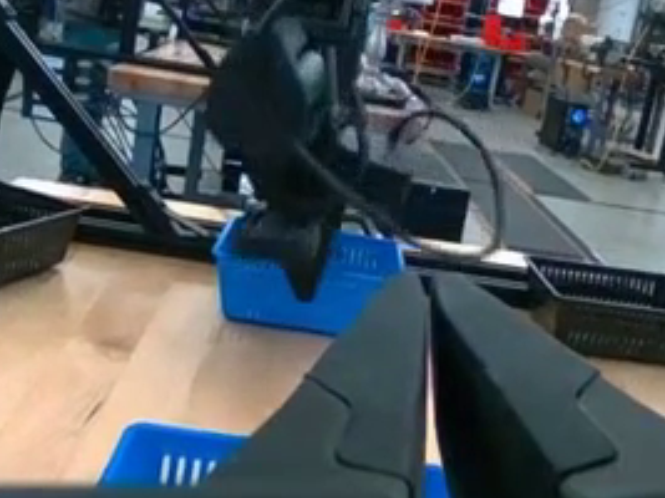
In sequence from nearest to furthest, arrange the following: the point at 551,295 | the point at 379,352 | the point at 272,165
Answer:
the point at 379,352 < the point at 272,165 < the point at 551,295

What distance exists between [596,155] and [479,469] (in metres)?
6.38

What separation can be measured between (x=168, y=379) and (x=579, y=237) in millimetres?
4066

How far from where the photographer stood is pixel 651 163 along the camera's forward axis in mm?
5986

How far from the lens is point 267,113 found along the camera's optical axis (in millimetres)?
493

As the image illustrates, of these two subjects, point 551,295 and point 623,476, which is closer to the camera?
point 623,476

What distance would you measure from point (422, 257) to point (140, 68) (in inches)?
54.94

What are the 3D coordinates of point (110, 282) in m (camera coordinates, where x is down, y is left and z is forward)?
(0.026, 0.185, 0.686)

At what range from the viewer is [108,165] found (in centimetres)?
75.1

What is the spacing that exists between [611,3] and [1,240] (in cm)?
579.2

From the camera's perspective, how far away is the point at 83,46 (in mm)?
2082

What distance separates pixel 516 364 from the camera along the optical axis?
0.08m

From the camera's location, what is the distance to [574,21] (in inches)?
224.13

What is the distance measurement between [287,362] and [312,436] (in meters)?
0.54

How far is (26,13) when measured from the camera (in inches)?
78.45

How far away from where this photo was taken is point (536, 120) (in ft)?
20.85

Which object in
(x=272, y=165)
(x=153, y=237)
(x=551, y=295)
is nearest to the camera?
(x=272, y=165)

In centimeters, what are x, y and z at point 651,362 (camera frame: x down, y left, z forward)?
(9.7, -27.7, 69.7)

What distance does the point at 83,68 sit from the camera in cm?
208.7

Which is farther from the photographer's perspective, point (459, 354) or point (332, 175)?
point (332, 175)

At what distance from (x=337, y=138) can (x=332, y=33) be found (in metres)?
0.07

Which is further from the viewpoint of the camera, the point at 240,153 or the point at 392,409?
the point at 240,153

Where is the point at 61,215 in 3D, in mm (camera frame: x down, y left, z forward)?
(-29, 223, 669)
